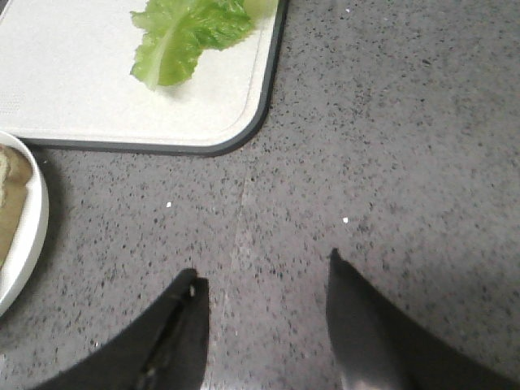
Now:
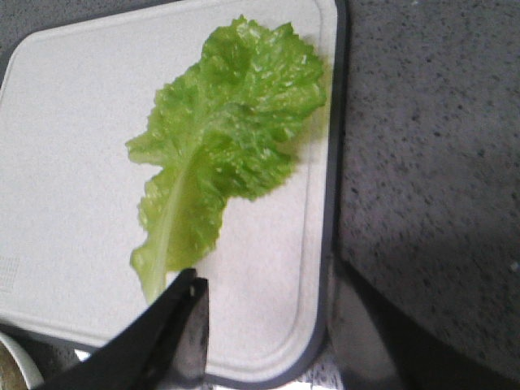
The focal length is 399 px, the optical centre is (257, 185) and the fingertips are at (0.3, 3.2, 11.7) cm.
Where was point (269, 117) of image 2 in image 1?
out of view
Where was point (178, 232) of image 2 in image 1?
[166, 62]
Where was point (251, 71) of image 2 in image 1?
out of view
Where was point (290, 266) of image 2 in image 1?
[243, 83]
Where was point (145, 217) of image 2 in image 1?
[142, 53]
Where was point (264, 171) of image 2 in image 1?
[231, 31]
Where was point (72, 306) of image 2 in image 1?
[71, 119]
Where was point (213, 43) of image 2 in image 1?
out of view
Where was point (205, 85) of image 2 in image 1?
out of view
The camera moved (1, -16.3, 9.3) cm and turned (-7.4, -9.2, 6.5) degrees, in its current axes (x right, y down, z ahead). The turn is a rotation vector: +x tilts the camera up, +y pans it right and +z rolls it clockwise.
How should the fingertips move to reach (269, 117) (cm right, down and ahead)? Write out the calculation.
In image 1: out of view, so can't triangulate
Depth ≈ 21.4 cm
Right of the camera = (x - centre x) · depth / focal length = (269 - 257) · 21.4 / 399 = 0.6 cm
Down from the camera = (y - centre y) · depth / focal length = (117 - 185) · 21.4 / 399 = -3.6 cm
From the fingertips = (right, down, depth) - fingertips = (0.6, -3.6, 21.4) - (0.3, 3.2, 11.7) = (0.3, -6.8, 9.7) cm
Between the fingers? no
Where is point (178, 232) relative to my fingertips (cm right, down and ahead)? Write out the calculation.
In image 1: (166, 62)
Lens distortion: small
Without the rotation = (166, 62) rotated by (7.4, 9.2, -6.5) degrees = (212, 15)
Shift in y = 15 - 232 = -217 px
Pixels from centre = 15 - 185 = -170 px
Depth = (focal length · move down - pixels from centre · move ahead) / shift = (399 · (-16.3) - (-170) · 9.3) / (-217) = (-6503.7 - (-1581)) / (-217) = -4922.7 / (-217) = 22.7 cm
Right of the camera = (x - centre x) · depth / focal length = (178 - 257) · 22.7 / 399 = -4.5 cm
Down from the camera = (y - centre y) · depth / focal length = (232 - 185) · 22.7 / 399 = 2.7 cm
From the fingertips = (right, down, depth) - fingertips = (-4.5, 2.7, 22.7) - (0.3, 3.2, 11.7) = (-4.8, -0.5, 11.0) cm
Between the fingers? no
